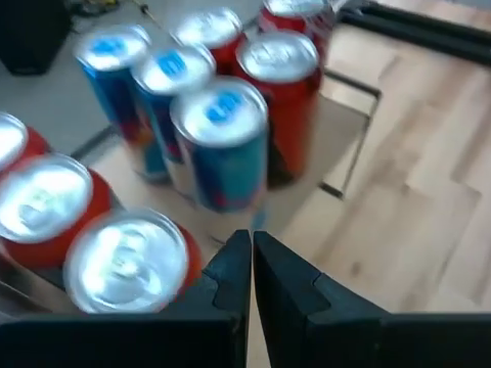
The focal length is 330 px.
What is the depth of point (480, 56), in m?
0.585
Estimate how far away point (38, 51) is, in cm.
208.4
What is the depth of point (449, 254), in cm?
40.5
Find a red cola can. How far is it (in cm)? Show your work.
Location: (50, 197)
Edge pixels: (7, 250), (81, 165)
Apparent size = √((81 - 7)² + (250 - 165)²) = 113 px
Physical size ≈ 5.7 cm
Depth = focal length × physical size / apparent size = 330 × 5.7 / 113 = 16.6 cm
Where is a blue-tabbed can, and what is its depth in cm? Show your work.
Location: (219, 113)
Edge pixels: (189, 168), (267, 147)
Apparent size = √((267 - 189)² + (168 - 147)²) = 81 px
Physical size ≈ 4.7 cm
Depth = focal length × physical size / apparent size = 330 × 4.7 / 81 = 19.1 cm
